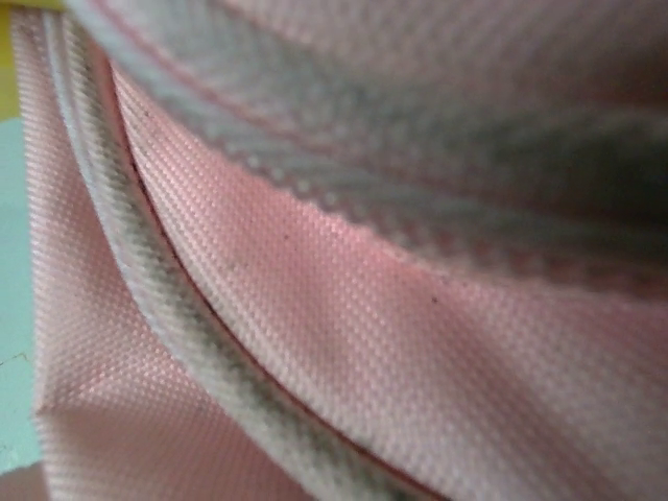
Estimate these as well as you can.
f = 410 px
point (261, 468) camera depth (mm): 58
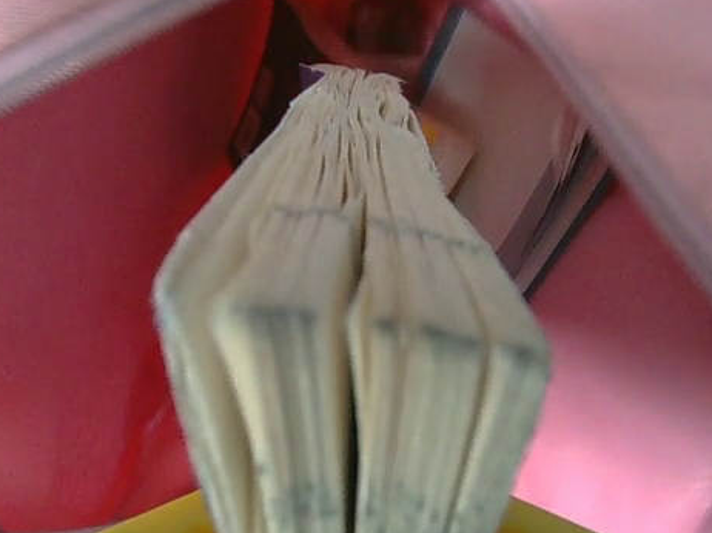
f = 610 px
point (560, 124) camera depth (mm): 235
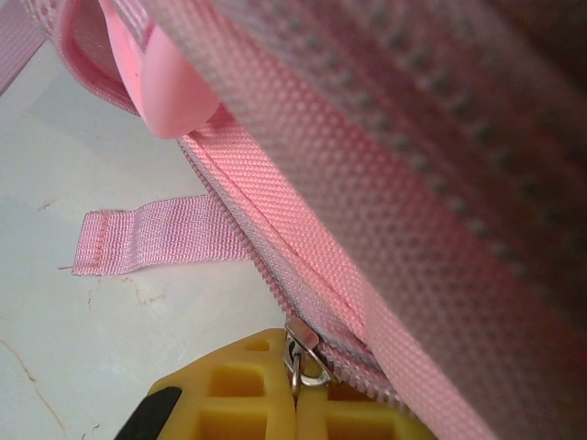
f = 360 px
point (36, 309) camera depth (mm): 143
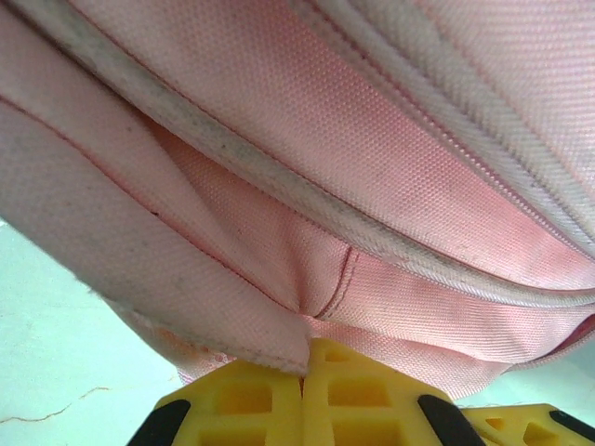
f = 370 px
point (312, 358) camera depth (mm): 80
